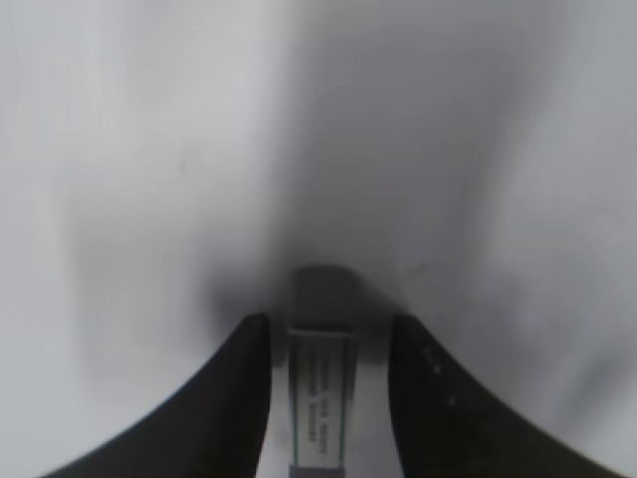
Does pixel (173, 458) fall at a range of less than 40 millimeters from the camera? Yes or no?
No
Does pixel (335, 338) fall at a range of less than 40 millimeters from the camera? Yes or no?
No
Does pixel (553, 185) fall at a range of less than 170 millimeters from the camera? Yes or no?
Yes
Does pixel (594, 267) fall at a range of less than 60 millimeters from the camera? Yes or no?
No
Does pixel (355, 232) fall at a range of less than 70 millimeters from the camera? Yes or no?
No
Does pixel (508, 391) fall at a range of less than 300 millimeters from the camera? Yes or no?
Yes
